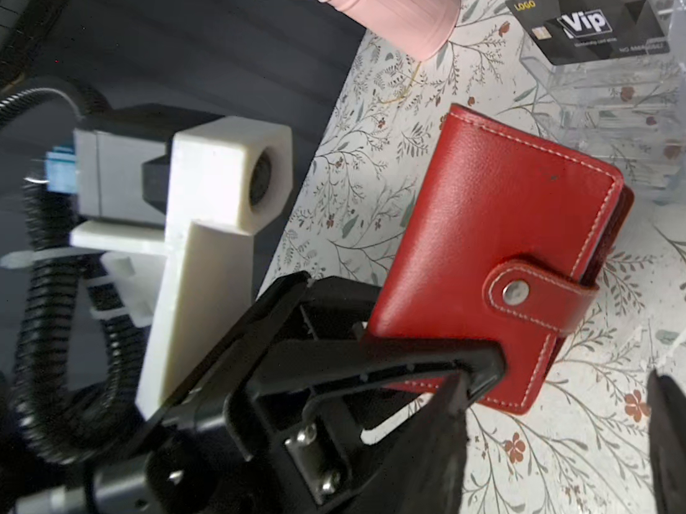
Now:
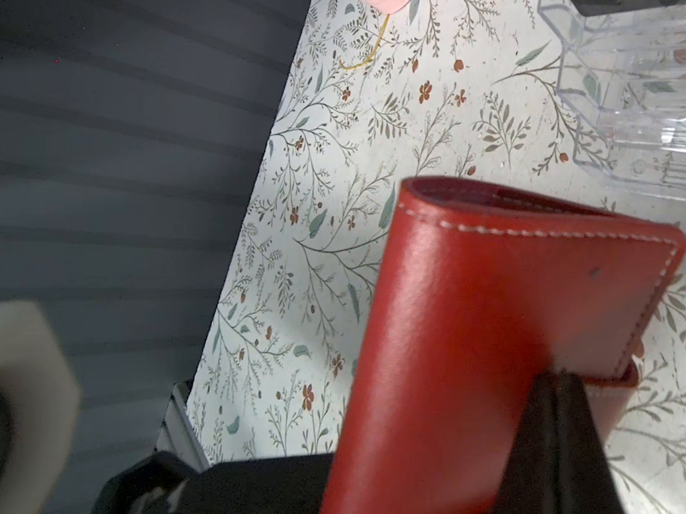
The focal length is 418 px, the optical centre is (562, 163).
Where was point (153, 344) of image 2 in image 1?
hidden
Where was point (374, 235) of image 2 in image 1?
[395, 233]
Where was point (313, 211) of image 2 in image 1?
[347, 216]
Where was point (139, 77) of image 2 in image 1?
[218, 104]
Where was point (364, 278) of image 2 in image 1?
[384, 266]
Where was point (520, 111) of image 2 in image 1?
hidden
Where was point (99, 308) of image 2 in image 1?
hidden
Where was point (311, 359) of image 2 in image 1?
hidden
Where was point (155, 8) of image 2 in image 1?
[238, 51]
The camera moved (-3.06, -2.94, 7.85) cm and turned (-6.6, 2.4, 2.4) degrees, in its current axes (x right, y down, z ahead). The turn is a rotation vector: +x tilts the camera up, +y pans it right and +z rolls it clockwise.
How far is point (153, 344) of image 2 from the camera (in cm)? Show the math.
Match in image 1: hidden, so can't triangulate
Estimated depth ≈ 48.2 cm
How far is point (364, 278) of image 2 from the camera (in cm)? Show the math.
Match in image 1: (384, 266)
Lens distortion: small, but non-square pixels can throw off triangulation
Estimated depth ≈ 32.5 cm
